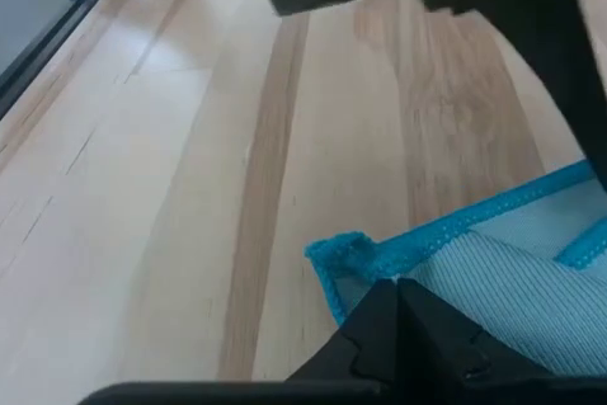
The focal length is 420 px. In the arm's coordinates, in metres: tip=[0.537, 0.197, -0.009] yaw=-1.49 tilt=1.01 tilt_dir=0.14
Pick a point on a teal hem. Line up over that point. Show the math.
Teal hem: at (346, 254)
Where the gripper would land: (395, 300)
Offset right in the picture ≈ -0.013 m
Offset up in the picture ≈ 0.013 m
Picture right, in the arm's axes = (cos(yaw), sin(yaw)) = (cos(-1.49), sin(-1.49)) = (0.081, -0.997)
Picture up, in the arm's axes = (-sin(yaw), cos(yaw)) = (0.997, 0.081)
Move = offset right × picture right + offset up × picture up = -0.013 × (0.081, -0.997) + 0.013 × (0.997, 0.081) = (0.012, 0.014) m
Target = tip + move = (0.537, 0.197) + (0.012, 0.014) = (0.549, 0.211) m
Length of the move = √(0.012² + 0.014²) = 0.018 m
Already lined up (within 0.02 m)? 0.018 < 0.02, so yes
